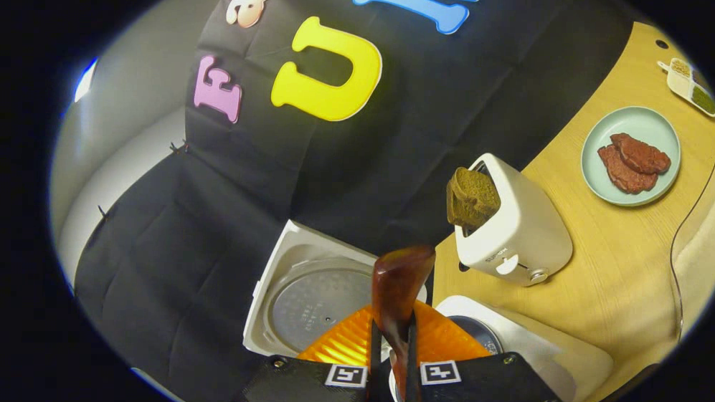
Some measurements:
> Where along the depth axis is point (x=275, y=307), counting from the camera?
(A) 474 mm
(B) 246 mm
B
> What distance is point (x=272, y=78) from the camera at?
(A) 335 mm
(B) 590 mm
B
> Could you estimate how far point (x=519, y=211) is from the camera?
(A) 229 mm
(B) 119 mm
A
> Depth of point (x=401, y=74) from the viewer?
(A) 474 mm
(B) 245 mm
A
